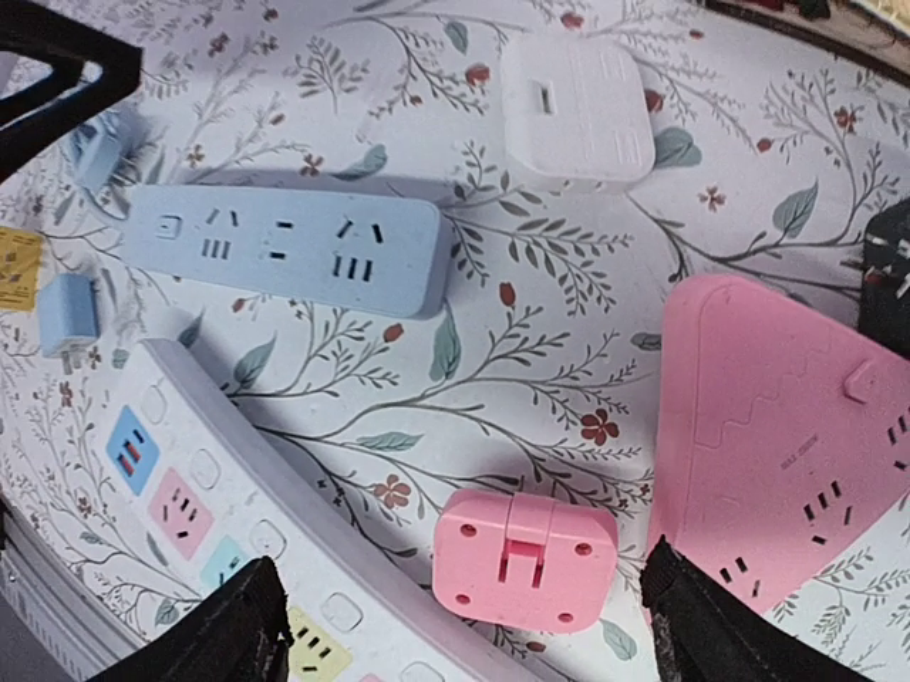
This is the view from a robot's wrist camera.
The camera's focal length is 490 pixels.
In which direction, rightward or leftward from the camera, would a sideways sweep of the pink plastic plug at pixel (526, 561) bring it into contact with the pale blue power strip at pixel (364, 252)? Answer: leftward
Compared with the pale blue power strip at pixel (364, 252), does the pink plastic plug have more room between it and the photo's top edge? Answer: yes
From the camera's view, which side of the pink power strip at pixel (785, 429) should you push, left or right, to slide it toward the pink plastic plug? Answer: right
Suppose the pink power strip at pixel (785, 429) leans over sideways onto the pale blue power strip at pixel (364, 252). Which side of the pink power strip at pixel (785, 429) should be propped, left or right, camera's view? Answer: left
